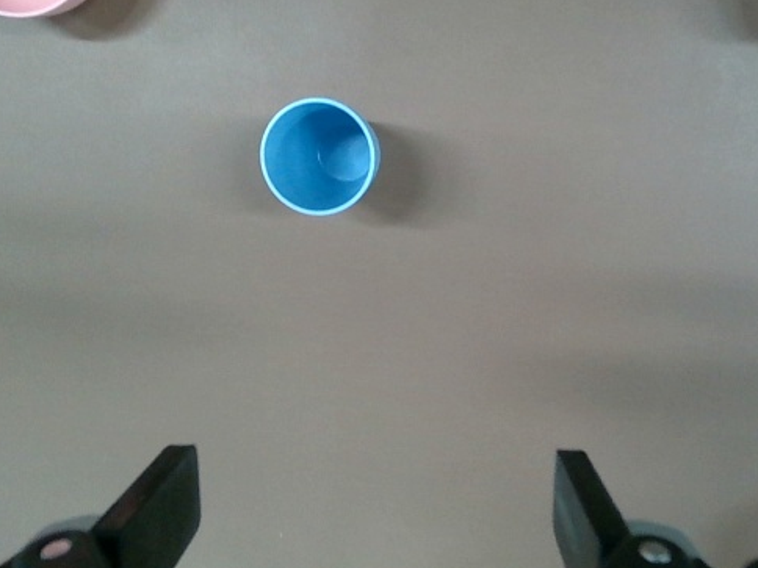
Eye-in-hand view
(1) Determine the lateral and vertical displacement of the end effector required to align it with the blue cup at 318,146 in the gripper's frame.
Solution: It's 7.2 centimeters to the left and 10.0 centimeters up in the gripper's frame.
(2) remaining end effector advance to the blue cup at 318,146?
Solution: Looks like 35.7 centimeters.
